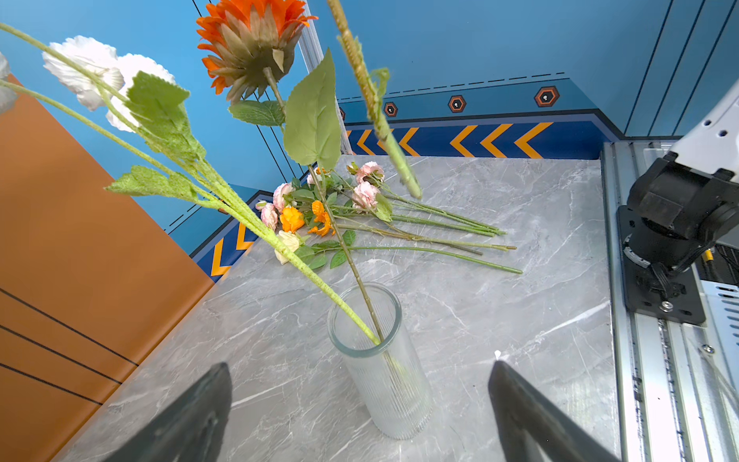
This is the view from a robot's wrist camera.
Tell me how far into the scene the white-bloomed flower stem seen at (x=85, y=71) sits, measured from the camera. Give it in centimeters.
I'd estimate 21.2 centimeters.
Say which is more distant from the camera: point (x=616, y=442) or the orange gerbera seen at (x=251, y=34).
Point (x=616, y=442) is further.
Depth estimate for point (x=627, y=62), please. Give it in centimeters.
Roughly 51.4 centimeters from the viewpoint.
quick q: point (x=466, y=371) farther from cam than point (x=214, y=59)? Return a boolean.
true
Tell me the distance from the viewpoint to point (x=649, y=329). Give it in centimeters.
The depth is 35.4 centimeters.
